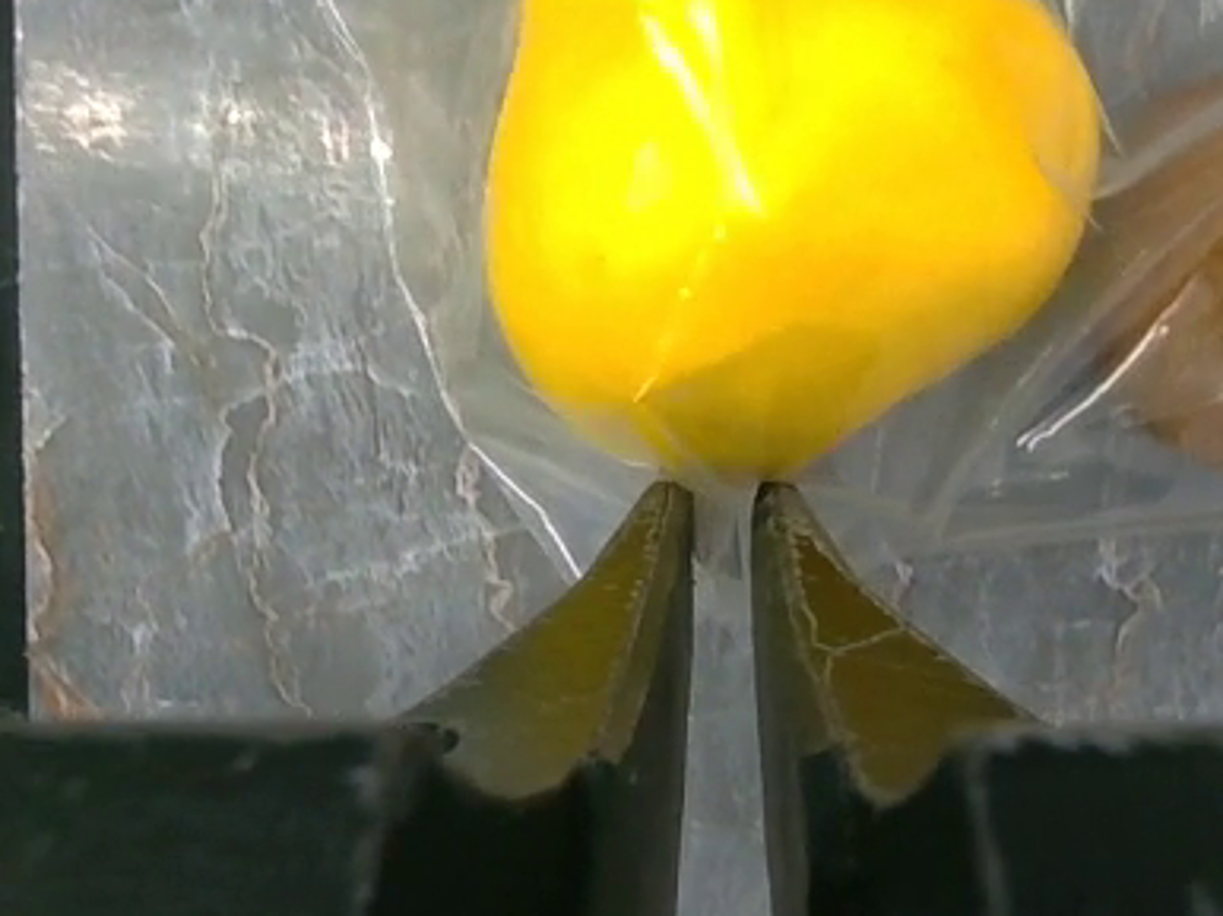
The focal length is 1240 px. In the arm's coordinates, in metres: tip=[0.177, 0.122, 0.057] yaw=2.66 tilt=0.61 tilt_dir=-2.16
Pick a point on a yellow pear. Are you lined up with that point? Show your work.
Yellow pear: pixel (803, 131)
Spot straight below the gripper: (697, 373)
Gap right in the image ~ 0.007 m
Gap up in the image ~ 0.044 m
Image right, in the arm's axes = (cos(yaw), sin(yaw)) = (cos(2.66), sin(2.66)) = (-0.886, 0.463)
Image up, in the arm's axes = (-sin(yaw), cos(yaw)) = (-0.463, -0.886)
Move = gap right * image right + gap up * image up = 0.007 * (-0.886, 0.463) + 0.044 * (-0.463, -0.886) = (-0.027, -0.036) m
New position = tip + move = (0.177, 0.122) + (-0.027, -0.036) = (0.150, 0.086) m
Length of the move = sqrt((-0.027)**2 + (-0.036)**2) = 0.045 m
Lined up (within 0.02 m)? 0.045 >= 0.02, so no
